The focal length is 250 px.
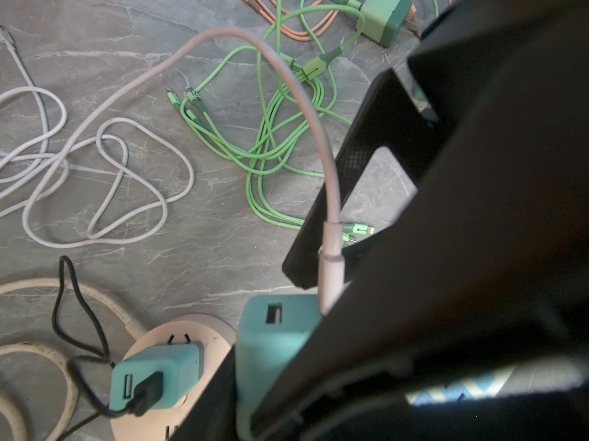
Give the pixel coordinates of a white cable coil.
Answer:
[53,164]

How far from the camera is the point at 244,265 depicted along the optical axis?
0.777 ft

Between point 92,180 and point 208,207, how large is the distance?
0.12 meters

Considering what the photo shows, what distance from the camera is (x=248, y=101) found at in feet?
0.87

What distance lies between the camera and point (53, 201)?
249mm

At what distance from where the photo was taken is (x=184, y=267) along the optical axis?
237 mm

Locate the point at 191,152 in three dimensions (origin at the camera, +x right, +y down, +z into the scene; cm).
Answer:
(-10.5, -6.5, 25.6)

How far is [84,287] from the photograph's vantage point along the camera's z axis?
221 millimetres

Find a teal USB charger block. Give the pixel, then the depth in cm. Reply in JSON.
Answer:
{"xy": [275, 335], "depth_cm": 7.2}

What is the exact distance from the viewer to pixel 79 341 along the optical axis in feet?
0.75

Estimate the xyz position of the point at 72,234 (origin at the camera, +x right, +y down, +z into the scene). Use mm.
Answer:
(-211, 13, 243)

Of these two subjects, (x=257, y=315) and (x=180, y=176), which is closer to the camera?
(x=257, y=315)

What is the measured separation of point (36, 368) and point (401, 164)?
0.33 meters

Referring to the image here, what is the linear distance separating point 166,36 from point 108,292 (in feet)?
0.85

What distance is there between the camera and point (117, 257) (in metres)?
0.24

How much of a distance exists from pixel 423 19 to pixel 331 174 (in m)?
0.32

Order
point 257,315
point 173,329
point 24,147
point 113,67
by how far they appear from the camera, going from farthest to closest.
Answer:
point 113,67 → point 24,147 → point 173,329 → point 257,315

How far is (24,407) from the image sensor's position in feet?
0.72

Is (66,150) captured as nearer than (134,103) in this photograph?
Yes
